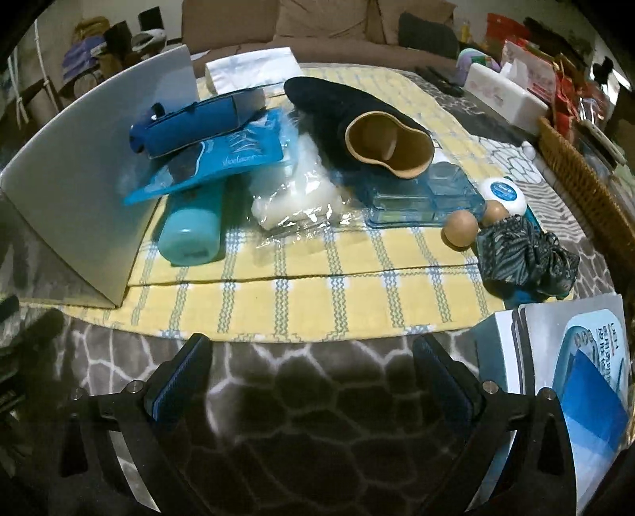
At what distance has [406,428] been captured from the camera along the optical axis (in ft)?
0.283

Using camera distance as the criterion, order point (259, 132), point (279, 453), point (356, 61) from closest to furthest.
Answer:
point (279, 453) < point (259, 132) < point (356, 61)

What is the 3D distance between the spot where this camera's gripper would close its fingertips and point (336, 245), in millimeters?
50

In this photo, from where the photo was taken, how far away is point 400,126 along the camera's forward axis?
0.112 m

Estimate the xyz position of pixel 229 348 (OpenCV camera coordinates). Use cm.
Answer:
(-4.0, 4.1, 10.9)

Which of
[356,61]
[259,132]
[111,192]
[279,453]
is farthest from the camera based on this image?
[356,61]

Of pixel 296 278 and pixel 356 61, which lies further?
pixel 356 61

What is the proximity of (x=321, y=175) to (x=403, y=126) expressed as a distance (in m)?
0.055

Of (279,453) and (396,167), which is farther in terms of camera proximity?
(396,167)

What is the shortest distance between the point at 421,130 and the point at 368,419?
5.97 inches

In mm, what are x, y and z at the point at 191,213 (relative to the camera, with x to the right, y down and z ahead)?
(-67, -28, 123)

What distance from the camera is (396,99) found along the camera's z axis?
28.5 cm

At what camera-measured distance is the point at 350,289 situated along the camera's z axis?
0.413 feet

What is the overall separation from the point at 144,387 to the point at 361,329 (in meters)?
0.098

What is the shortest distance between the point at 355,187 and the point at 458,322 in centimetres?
10.9

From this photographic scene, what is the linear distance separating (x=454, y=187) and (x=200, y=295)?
17.6cm

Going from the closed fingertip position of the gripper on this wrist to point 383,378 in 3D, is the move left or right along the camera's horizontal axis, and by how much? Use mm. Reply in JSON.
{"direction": "right", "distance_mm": 32}

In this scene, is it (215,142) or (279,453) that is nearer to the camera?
(279,453)

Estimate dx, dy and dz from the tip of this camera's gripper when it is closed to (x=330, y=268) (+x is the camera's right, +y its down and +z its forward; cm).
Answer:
(0.9, -3.4, 0.4)

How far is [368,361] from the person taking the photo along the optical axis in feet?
0.346

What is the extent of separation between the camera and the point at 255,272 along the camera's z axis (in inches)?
5.17

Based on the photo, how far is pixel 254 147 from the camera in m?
0.125

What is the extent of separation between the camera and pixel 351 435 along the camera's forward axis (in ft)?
0.284

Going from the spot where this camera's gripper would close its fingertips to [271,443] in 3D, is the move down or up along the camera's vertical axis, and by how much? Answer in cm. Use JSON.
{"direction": "down", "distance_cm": 4.2}

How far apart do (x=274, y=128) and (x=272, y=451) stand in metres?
0.196

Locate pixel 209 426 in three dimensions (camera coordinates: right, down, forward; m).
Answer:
(-0.047, 0.075, 0.087)

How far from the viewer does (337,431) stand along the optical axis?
8.8cm
